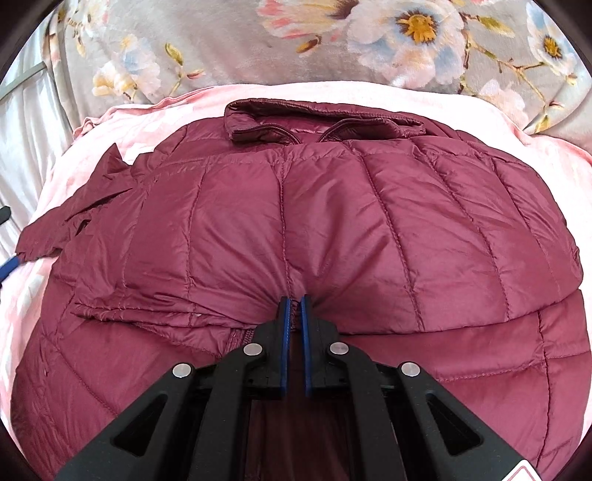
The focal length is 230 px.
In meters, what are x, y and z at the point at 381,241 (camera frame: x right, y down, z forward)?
(0.043, -0.003, 0.113)

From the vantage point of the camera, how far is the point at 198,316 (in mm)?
111

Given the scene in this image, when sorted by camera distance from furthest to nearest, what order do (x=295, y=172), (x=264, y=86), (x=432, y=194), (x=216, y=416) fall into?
(x=264, y=86) → (x=295, y=172) → (x=432, y=194) → (x=216, y=416)

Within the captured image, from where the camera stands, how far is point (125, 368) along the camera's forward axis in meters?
0.09

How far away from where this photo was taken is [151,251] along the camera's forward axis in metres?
0.13

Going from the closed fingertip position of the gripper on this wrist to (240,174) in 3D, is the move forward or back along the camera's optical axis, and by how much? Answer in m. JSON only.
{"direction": "forward", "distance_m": 0.033}

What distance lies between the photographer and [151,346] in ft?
0.33

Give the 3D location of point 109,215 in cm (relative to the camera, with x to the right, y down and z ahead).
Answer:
(-19.3, -3.3, 17.5)

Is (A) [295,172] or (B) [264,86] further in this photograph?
(B) [264,86]

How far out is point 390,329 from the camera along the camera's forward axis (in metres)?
0.09

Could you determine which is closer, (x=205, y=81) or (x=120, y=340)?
(x=120, y=340)

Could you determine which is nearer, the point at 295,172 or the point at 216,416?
the point at 216,416

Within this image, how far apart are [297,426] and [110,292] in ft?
0.49

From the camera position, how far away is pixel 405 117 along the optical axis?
7.99 inches

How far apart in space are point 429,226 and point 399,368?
0.08 meters

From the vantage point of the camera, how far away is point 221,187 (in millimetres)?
155

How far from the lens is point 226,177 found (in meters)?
0.16

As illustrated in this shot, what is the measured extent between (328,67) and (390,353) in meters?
0.44

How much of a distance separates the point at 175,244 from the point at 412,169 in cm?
16.7

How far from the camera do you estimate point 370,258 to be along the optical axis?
0.11 m

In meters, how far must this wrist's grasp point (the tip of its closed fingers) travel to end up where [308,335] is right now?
0.04

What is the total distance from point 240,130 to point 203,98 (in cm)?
28.6

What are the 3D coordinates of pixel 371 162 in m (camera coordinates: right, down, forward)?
(0.052, -0.060, 0.149)

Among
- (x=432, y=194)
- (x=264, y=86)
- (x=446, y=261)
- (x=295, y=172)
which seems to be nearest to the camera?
(x=446, y=261)

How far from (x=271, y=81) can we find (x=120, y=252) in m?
0.41

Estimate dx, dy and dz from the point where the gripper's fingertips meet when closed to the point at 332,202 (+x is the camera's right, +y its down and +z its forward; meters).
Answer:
(0.019, -0.063, 0.004)

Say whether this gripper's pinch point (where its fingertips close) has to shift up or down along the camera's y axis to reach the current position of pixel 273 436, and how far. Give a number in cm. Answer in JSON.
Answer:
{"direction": "down", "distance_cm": 4.3}
